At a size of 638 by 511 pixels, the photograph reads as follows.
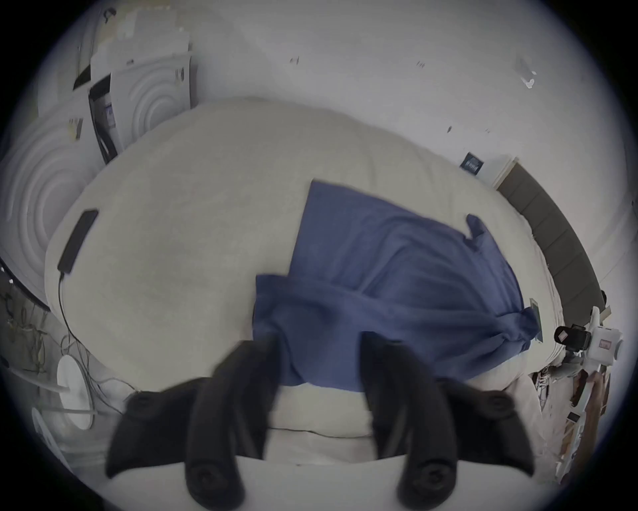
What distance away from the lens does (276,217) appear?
0.986 ft

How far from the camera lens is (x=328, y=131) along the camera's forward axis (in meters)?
0.569

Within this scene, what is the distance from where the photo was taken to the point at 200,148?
379 mm

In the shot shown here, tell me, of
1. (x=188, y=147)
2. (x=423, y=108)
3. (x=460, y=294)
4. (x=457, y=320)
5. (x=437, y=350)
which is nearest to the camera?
(x=437, y=350)

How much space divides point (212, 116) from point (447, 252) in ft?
2.878

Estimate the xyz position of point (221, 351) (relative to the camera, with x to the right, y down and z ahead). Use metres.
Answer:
(-0.114, 0.111, 0.184)

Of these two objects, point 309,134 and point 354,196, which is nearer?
point 354,196

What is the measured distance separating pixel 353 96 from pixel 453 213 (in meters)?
0.841

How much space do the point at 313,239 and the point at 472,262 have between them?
1.235 feet

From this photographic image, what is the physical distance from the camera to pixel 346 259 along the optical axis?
28.0 centimetres

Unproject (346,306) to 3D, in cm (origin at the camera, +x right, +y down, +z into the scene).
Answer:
(3.5, 6.5, 23.6)

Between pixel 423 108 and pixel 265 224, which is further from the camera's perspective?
pixel 423 108

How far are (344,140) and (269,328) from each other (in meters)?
0.599

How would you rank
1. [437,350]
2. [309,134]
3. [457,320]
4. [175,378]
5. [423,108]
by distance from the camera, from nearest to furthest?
[175,378], [437,350], [457,320], [309,134], [423,108]

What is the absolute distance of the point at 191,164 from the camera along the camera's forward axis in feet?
1.108

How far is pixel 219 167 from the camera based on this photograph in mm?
346

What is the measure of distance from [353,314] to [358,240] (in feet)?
0.412

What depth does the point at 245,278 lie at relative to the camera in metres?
0.236

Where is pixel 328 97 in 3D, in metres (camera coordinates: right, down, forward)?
(0.050, -0.873, 0.802)

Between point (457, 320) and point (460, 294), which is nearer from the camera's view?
point (457, 320)

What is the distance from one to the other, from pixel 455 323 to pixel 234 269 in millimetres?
359

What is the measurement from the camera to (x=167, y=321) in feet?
0.595

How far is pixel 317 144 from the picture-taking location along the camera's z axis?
48.0 cm
